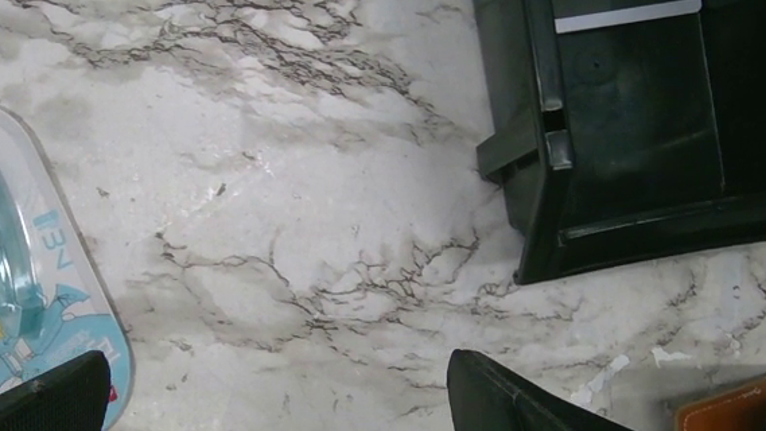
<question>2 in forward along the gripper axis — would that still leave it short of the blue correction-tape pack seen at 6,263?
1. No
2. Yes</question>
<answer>2</answer>
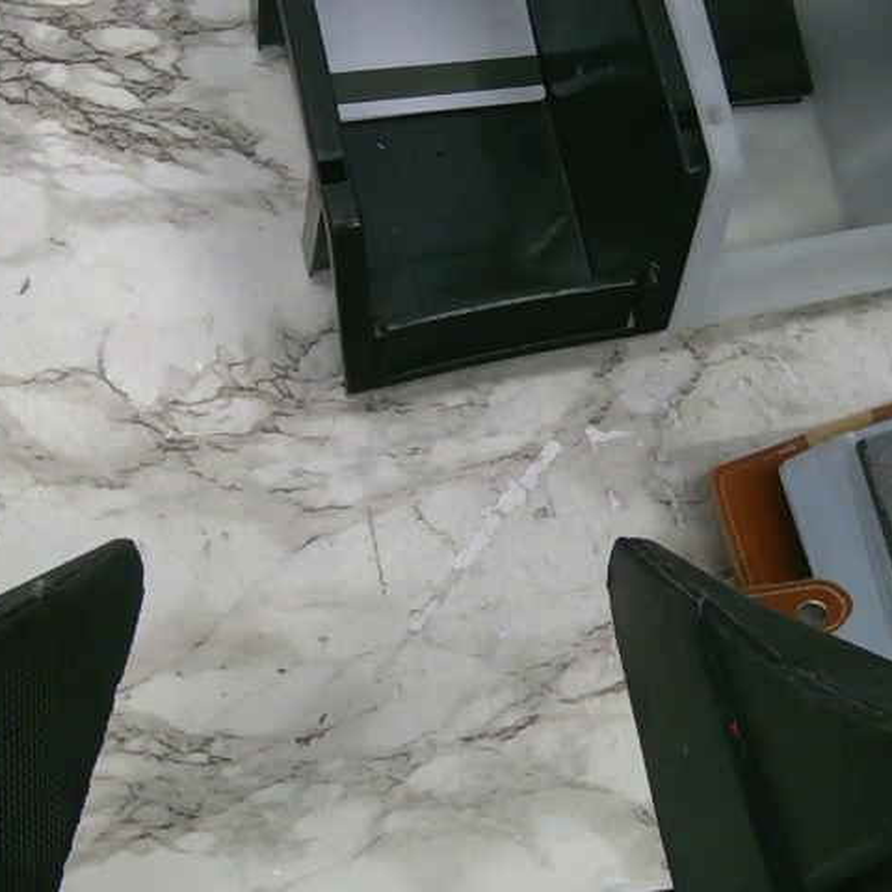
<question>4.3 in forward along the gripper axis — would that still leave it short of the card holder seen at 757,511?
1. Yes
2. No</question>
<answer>2</answer>
